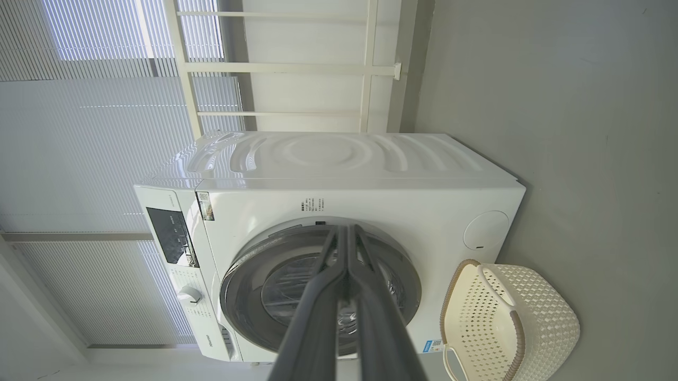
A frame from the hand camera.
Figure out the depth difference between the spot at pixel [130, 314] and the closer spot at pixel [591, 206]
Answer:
1.367 m
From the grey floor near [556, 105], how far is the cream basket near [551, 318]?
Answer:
0.373 m
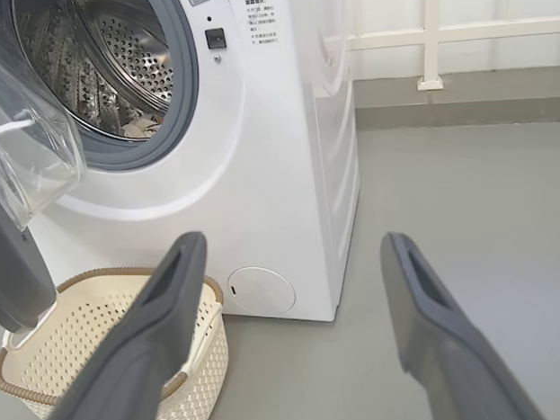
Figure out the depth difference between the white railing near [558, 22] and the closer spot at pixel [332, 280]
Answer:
0.413 m
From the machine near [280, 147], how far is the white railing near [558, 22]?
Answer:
0.962 m
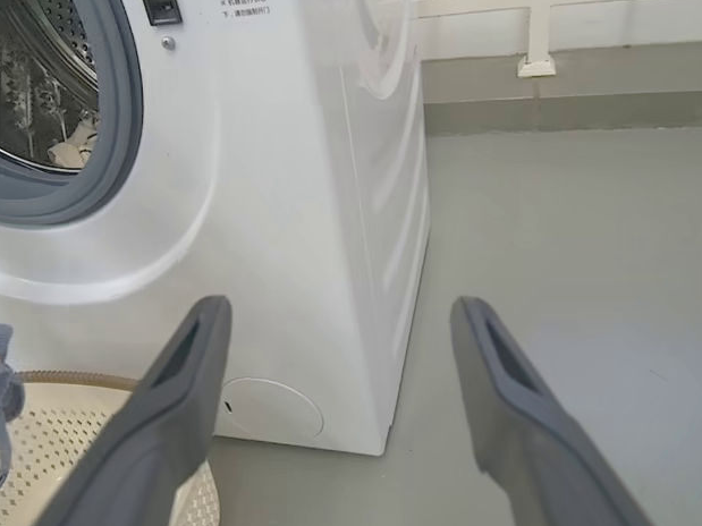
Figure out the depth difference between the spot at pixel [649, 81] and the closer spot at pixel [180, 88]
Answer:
0.653 m
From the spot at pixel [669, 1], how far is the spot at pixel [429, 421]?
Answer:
0.947 m
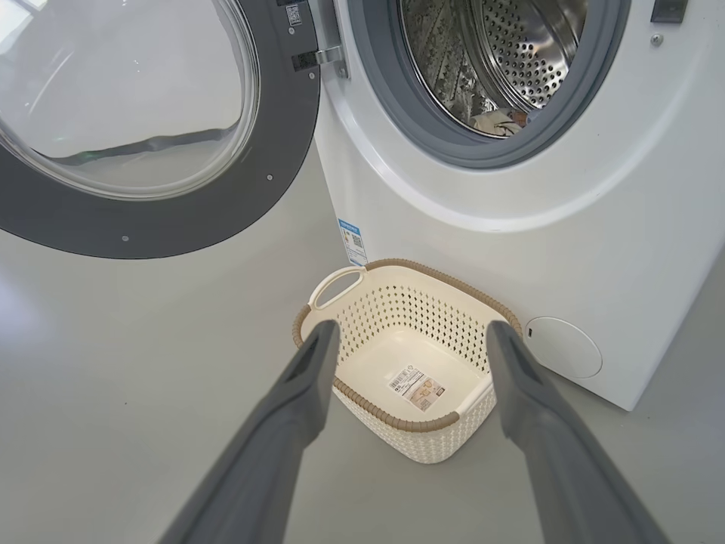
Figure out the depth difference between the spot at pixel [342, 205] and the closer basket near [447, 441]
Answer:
0.296 m
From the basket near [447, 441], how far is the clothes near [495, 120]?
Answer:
0.446 m
